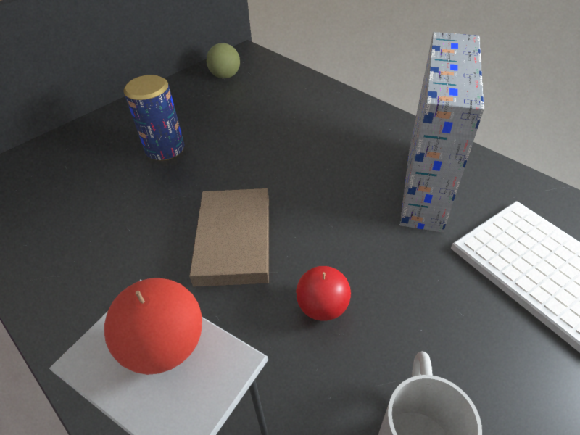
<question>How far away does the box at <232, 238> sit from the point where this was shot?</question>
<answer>Roughly 22.4 inches from the viewpoint.</answer>
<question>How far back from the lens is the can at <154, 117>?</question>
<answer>Close to 25.9 inches.</answer>
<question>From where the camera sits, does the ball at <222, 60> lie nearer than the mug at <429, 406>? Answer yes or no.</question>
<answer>no</answer>
